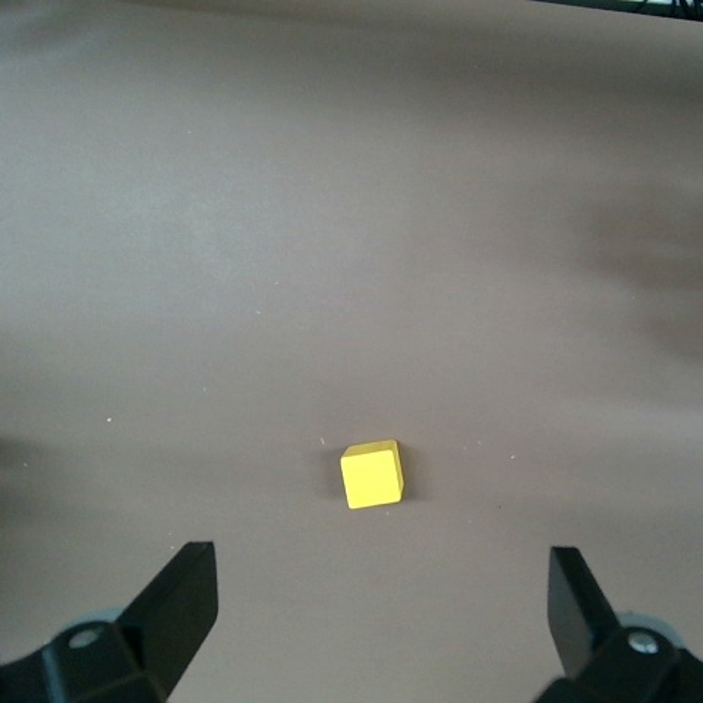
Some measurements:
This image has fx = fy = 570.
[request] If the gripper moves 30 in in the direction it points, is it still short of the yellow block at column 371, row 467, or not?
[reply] no
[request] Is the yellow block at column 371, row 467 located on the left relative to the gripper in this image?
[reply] yes
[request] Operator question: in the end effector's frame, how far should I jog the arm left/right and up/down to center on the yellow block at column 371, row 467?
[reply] 1.4 in left and 3.3 in down
